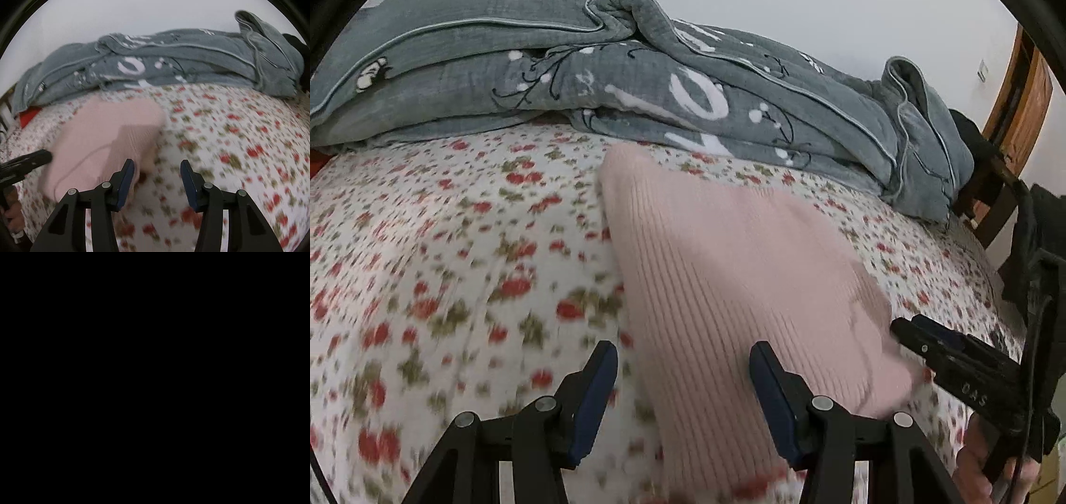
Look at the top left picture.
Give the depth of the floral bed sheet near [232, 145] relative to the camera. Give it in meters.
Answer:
About 0.164 meters
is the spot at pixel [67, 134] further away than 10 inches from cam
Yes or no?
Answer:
No
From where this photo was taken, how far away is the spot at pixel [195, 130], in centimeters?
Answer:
About 20.9 centimeters
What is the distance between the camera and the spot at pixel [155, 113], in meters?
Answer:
About 0.193 meters
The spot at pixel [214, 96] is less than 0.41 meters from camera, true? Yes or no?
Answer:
Yes
